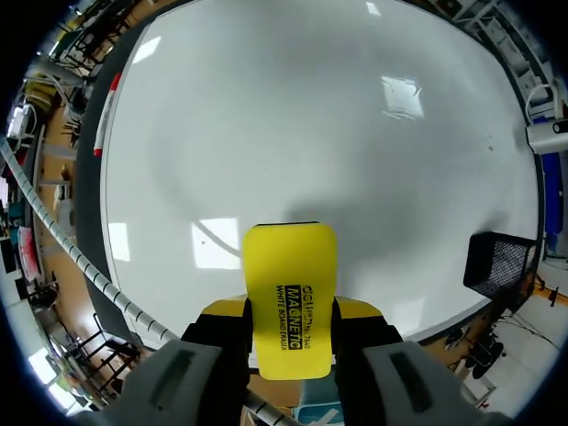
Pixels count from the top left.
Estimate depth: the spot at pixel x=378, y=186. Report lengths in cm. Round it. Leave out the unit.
16
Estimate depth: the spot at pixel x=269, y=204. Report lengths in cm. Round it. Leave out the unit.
17
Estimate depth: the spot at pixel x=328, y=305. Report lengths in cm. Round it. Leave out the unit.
9
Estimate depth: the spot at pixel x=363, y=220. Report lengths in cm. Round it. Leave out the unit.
16
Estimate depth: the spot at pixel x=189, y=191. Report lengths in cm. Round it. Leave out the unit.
17
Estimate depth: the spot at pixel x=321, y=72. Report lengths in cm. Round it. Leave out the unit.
16
